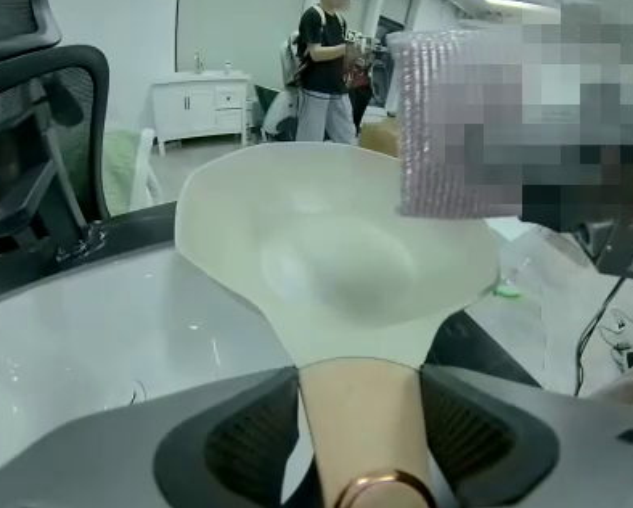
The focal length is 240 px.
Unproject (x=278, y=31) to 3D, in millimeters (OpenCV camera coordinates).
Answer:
(-606, -2867, 2494)

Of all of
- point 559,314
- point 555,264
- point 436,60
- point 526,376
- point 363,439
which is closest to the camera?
point 363,439

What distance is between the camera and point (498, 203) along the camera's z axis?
0.12 meters

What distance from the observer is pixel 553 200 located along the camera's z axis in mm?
104

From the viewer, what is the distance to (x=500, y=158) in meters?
0.11

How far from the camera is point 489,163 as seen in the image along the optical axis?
0.11 meters

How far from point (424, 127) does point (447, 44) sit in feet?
0.18

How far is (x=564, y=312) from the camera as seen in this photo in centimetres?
121.0

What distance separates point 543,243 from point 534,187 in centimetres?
272.9

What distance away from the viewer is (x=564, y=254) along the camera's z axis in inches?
66.65

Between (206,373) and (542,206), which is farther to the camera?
(206,373)

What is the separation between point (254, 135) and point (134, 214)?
9.920ft

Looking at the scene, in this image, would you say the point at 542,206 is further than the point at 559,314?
No

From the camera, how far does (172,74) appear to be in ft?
7.56

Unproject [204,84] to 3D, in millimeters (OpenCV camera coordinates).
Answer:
(-1245, -1770, 2202)

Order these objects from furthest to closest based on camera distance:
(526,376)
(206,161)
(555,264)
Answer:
(206,161), (555,264), (526,376)

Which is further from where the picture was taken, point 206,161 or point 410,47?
point 206,161

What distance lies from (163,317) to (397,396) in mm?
247

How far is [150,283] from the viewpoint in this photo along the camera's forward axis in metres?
0.27

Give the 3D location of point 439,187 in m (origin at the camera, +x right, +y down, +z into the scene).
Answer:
(0.077, -0.043, 0.138)

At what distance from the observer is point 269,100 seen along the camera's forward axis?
102.82 inches

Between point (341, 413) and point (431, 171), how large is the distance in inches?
5.65

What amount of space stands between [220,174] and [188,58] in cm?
334.1
